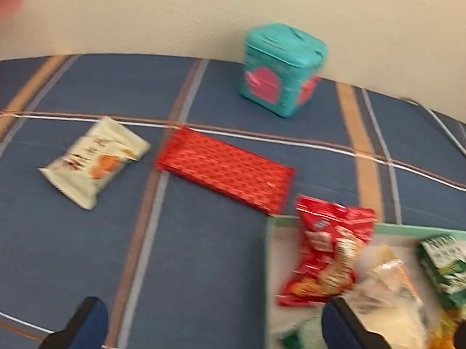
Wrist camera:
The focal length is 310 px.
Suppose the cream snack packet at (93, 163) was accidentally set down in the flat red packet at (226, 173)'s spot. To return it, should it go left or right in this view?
Left.
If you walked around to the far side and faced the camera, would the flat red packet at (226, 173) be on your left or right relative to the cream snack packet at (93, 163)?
Left.
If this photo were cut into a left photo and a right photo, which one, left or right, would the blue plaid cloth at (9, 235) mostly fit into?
Left.
